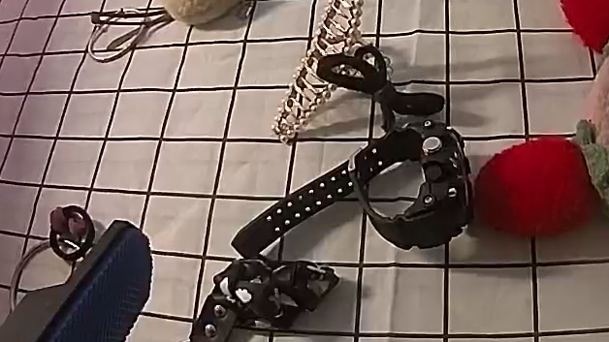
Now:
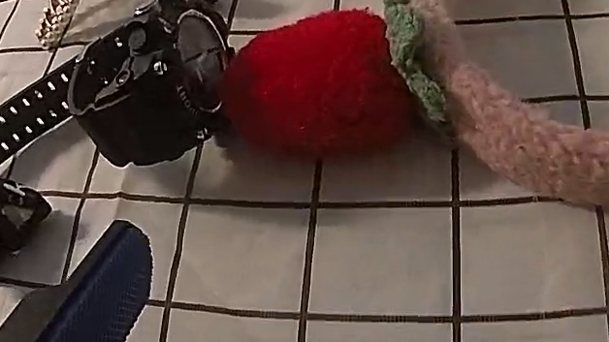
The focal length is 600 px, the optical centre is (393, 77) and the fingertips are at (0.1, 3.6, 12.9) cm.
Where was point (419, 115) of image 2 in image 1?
[602, 210]
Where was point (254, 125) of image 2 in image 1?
[506, 221]
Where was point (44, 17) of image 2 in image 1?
[278, 116]
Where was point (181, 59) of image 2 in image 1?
[461, 183]
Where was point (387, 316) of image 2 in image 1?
[585, 330]
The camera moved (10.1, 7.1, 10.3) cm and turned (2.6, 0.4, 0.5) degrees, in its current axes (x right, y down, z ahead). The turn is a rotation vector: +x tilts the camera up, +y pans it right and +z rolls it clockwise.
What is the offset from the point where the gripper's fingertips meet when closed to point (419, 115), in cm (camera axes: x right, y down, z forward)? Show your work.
In image 1: (602, 210)
Lens distortion: too large to triangulate
Depth by eye ≈ 20.9 cm
Right of the camera = (x − centre x) × depth ÷ focal length = (419 − 393) × 20.9 ÷ 600 = 0.9 cm
Down from the camera = (y − centre y) × depth ÷ focal length = (115 − 77) × 20.9 ÷ 600 = 1.3 cm
From the fingertips = (right, down, depth) − fingertips = (0.9, 1.3, 20.9) − (0.1, 3.6, 12.9) = (0.8, -2.3, 8.0) cm
Between the fingers? no
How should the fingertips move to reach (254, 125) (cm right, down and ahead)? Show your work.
In image 1: (506, 221)
Lens distortion: small
With the camera's turn undone = (506, 221) rotated by (-2.6, -0.4, -0.5) degrees = (504, 249)
Shift in x = 504 − 254 = 250 px
Pixels from centre = 504 − 393 = 111 px
Depth = (focal length × move right − pixels from centre × move ahead) ÷ shift = (600 × 10.1 − 111 × 10.3) ÷ 250 = (6060 − 1143.3) ÷ 250 = 4916.7 ÷ 250 = 19.7 cm
Right of the camera = (x − centre x) × depth ÷ focal length = (254 − 393) × 19.7 ÷ 600 = -4.6 cm
Down from the camera = (y − centre y) × depth ÷ focal length = (125 − 77) × 19.7 ÷ 600 = 1.6 cm
From the fingertips = (right, down, depth) − fingertips = (-4.6, 1.6, 19.7) − (0.1, 3.6, 12.9) = (-4.7, -2.0, 6.8) cm
Between the fingers? no
